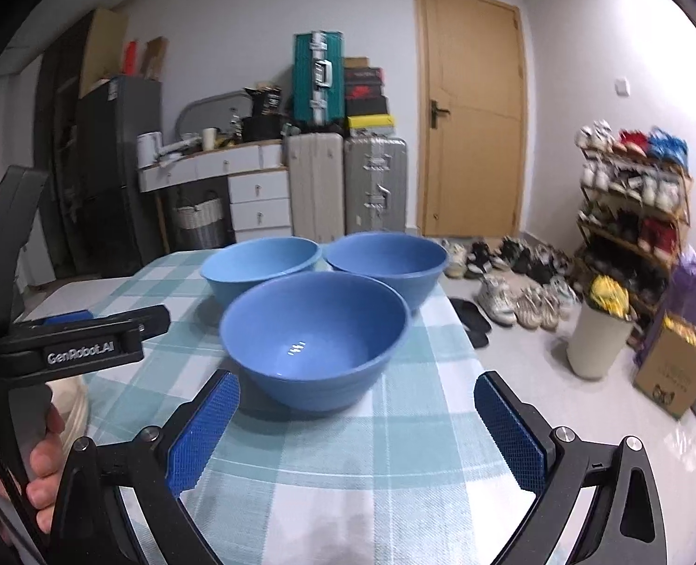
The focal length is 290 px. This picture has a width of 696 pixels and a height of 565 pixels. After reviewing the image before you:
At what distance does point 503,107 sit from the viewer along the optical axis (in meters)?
1.698

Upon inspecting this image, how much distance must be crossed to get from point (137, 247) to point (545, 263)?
103.89 inches

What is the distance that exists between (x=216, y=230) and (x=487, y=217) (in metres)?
2.024

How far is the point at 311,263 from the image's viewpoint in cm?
34.9

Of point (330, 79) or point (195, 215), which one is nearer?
point (330, 79)

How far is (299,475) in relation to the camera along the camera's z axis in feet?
0.631

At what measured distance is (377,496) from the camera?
0.174 metres

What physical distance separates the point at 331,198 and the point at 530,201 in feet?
5.640

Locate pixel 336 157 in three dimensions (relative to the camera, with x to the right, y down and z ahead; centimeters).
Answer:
(-6.5, -66.5, 142.3)

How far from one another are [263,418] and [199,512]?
0.115 metres

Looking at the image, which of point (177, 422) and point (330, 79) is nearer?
point (177, 422)

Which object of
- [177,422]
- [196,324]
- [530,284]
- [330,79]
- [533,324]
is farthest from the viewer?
[530,284]

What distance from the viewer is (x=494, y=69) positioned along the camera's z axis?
5.081ft

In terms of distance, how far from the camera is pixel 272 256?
17.85 inches

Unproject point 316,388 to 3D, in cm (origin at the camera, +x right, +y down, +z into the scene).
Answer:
(-2.2, 7.4, 19.1)

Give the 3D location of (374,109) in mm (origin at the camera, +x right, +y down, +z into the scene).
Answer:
(143, -999, 1431)

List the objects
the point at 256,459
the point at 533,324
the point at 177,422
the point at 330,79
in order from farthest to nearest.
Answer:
the point at 330,79, the point at 533,324, the point at 256,459, the point at 177,422

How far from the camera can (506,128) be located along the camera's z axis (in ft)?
5.839

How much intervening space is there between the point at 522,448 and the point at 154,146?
2.032m

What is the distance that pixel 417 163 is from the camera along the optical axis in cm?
191.9

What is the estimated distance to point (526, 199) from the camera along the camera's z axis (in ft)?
6.665

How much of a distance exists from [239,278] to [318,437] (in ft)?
0.938

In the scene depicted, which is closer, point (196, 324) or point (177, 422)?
point (177, 422)
